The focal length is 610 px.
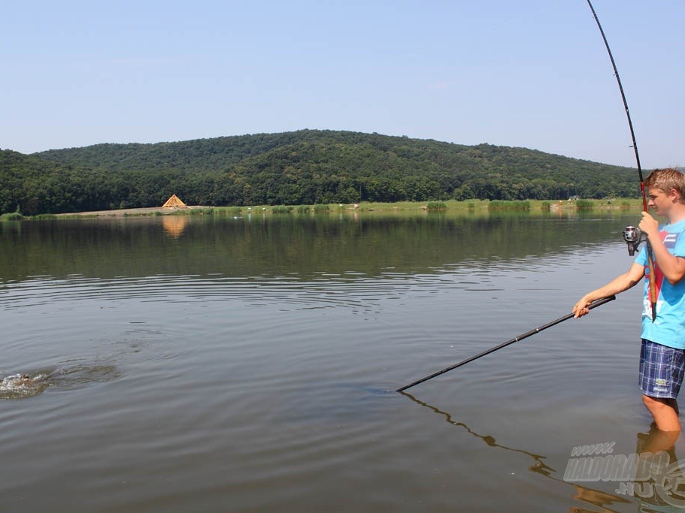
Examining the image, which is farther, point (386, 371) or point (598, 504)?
point (386, 371)

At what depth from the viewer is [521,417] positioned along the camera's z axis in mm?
5787

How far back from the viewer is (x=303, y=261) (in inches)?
848

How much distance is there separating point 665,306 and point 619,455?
1.29m

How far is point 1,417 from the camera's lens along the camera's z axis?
6.24 m

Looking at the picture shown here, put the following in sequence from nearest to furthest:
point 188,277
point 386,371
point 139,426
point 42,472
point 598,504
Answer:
point 598,504 < point 42,472 < point 139,426 < point 386,371 < point 188,277

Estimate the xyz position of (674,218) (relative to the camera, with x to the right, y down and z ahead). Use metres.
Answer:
(2.50, -0.28, 4.57)

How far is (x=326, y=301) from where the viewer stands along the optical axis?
13.0m

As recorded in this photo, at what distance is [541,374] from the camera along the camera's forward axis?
722 centimetres

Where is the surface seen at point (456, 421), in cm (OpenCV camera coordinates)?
(108, 156, 575)

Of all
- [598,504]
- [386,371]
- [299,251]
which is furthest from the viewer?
[299,251]

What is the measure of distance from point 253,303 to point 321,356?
4.98m

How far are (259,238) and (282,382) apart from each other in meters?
28.5

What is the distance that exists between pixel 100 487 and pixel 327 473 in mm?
1722

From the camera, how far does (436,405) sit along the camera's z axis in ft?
20.4

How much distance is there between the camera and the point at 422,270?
18232 millimetres

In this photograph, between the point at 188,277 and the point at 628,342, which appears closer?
the point at 628,342

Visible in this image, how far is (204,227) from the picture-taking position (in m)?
52.0

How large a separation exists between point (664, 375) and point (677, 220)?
116 centimetres

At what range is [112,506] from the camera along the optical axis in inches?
171

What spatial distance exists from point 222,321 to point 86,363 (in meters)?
3.02

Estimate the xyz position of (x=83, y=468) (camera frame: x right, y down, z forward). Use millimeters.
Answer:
(-2110, 1730, 4993)

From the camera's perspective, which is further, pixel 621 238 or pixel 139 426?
pixel 621 238
